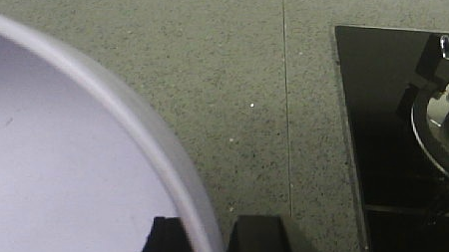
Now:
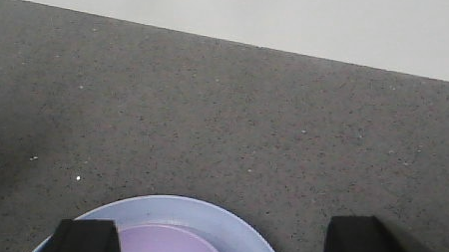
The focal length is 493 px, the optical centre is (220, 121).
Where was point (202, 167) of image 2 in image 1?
hidden
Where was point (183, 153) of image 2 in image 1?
hidden
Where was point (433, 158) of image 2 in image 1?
[242, 38]
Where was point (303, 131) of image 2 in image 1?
[129, 31]
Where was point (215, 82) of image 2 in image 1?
out of view
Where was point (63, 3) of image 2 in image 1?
out of view
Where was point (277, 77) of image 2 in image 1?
out of view
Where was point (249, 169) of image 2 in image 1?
hidden
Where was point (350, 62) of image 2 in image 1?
out of view
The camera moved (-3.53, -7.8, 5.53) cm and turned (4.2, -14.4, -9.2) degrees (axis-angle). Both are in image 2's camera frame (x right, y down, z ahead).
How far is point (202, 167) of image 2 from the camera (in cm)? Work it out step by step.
Match in image 1: hidden, so can't triangulate
Depth by eye ≈ 50.4 cm
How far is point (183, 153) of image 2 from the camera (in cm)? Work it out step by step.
Match in image 1: hidden, so can't triangulate
Depth by eye ≈ 51.9 cm
